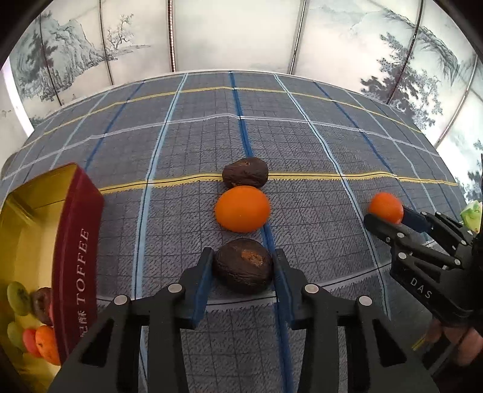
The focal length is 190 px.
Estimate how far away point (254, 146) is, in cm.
19.9
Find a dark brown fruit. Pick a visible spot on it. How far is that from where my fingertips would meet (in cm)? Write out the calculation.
Where the fingertips would meet: pixel (241, 253), depth ≈ 13.1 cm
Dark brown fruit: pixel (243, 274), depth ≈ 10.4 cm
Forward = object depth − fingertip depth = 10.4 − 13.1 = -2.7 cm
Right of the fingertips ≈ 0.1 cm
Down from the fingertips ≈ 0.6 cm
Distance = √(forward² + right² + down²) = √((-2.7)² + 0.1² + 0.6²) = 2.8 cm
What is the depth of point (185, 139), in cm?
20.0
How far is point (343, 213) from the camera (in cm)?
16.1
